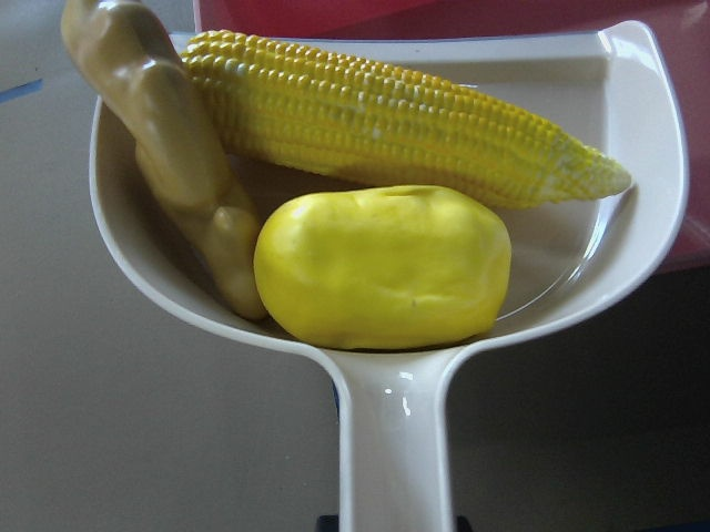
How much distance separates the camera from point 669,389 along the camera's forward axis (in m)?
0.295

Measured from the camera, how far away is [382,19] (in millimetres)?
372

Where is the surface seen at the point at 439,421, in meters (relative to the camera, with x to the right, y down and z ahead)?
(0.021, 0.039, 0.131)

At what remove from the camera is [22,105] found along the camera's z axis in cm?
42.4

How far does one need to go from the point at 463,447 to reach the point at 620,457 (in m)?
0.088

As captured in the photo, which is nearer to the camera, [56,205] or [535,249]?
[535,249]

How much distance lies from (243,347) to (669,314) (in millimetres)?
266

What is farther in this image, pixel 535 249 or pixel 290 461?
pixel 290 461

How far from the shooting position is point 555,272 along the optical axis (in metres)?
0.199

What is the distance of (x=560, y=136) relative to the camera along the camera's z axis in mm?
176

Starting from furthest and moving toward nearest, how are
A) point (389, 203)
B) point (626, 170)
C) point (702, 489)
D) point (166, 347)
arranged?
1. point (166, 347)
2. point (702, 489)
3. point (626, 170)
4. point (389, 203)

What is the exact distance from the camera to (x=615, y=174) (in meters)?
0.189

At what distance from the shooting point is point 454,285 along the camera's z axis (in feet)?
0.513

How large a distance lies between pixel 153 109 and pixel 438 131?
0.289 ft

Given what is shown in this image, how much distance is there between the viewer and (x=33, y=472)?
1.189 ft

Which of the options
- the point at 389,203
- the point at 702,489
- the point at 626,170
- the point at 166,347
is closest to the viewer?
the point at 389,203

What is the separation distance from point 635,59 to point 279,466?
294mm

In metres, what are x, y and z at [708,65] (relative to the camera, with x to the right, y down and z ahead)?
(0.220, -0.127, 0.320)

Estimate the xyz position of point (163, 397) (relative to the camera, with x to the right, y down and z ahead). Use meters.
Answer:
(-0.132, 0.088, 0.354)

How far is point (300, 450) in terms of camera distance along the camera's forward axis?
330mm

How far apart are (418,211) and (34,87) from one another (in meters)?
0.413

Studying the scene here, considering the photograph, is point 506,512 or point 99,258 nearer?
point 506,512

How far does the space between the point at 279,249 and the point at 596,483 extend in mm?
248
